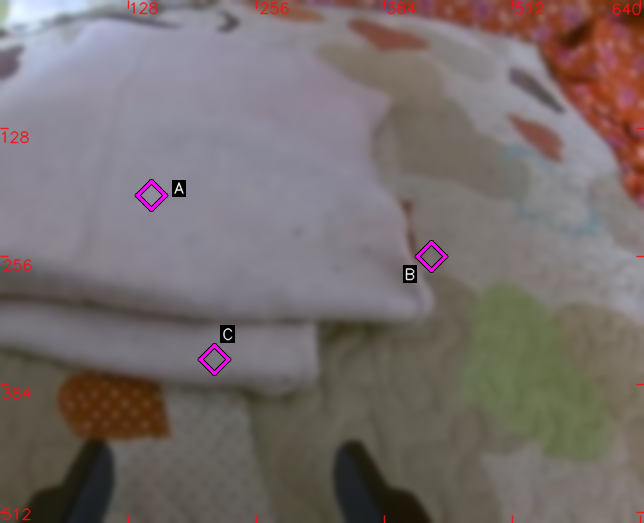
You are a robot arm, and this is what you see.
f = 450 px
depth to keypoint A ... 16.0 centimeters
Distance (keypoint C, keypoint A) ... 6.8 centimeters
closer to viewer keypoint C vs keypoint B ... Keypoint C
